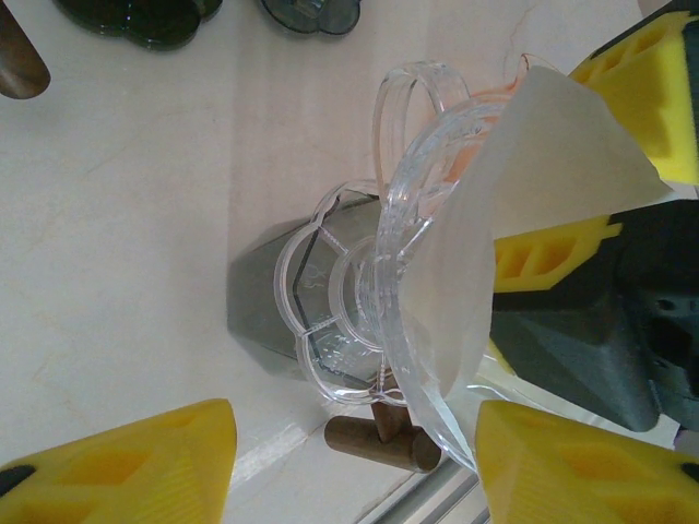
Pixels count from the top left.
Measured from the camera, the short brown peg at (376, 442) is 0.208 m away.
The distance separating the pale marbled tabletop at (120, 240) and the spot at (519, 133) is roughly 0.197 m.
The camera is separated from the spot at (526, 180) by 0.115 m.
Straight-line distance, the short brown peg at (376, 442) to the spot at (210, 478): 0.142 m.
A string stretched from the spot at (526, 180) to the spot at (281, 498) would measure 0.225 m.
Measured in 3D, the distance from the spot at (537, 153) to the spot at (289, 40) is 0.224 m.
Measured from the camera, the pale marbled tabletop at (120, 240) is 0.221 m away.
